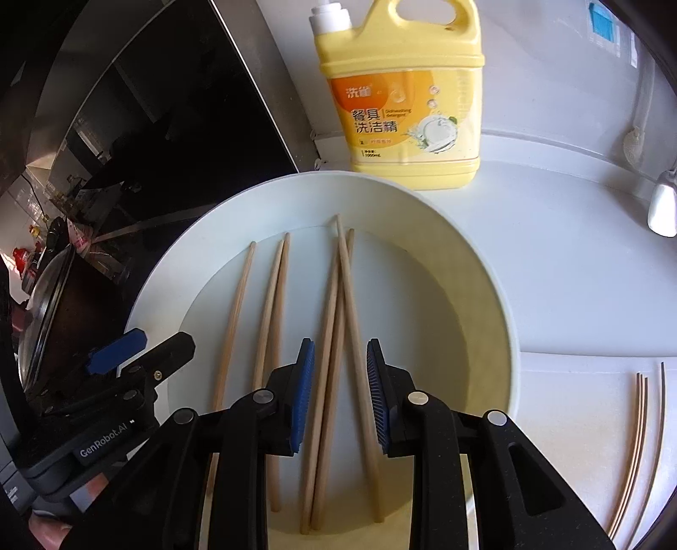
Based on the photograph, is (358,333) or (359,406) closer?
(359,406)

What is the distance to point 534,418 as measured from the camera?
12.8 centimetres

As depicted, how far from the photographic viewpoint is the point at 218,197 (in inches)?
13.25

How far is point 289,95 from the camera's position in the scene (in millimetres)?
239

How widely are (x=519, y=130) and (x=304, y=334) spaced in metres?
0.340

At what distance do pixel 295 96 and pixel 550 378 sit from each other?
0.384 m

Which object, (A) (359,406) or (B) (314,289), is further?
(B) (314,289)

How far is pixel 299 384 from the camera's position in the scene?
8.6 cm

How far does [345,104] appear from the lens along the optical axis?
0.185m

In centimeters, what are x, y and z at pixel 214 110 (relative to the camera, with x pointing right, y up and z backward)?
(-13.4, 19.0, -20.5)

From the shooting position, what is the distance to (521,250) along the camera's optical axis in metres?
0.200

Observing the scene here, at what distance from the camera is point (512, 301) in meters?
0.181

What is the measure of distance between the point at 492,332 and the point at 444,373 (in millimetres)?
50

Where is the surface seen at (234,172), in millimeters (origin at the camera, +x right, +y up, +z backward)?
(-134, 148, -289)

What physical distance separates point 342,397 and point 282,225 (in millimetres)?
163

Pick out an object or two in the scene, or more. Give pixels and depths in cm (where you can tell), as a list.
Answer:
- yellow detergent bottle (415, 105): 17.1 cm
- white cutting board (571, 423)
- bowl (473, 321): 14.4 cm

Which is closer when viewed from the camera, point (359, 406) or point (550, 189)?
point (359, 406)

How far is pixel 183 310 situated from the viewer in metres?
0.233
